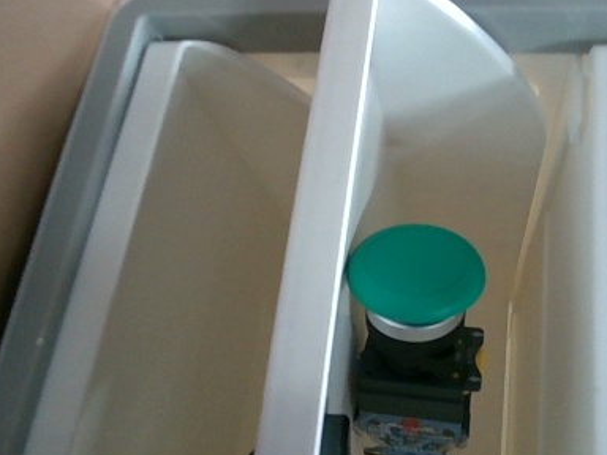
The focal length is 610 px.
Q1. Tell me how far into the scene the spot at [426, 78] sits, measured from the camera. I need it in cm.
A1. ~17 cm

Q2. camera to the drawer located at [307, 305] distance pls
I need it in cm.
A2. ~13 cm

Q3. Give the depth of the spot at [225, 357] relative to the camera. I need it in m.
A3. ~0.23 m

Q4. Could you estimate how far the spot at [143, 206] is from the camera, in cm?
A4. ~18 cm

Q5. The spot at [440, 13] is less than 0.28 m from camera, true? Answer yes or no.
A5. yes

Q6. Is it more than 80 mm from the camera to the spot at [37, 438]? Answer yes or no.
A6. yes

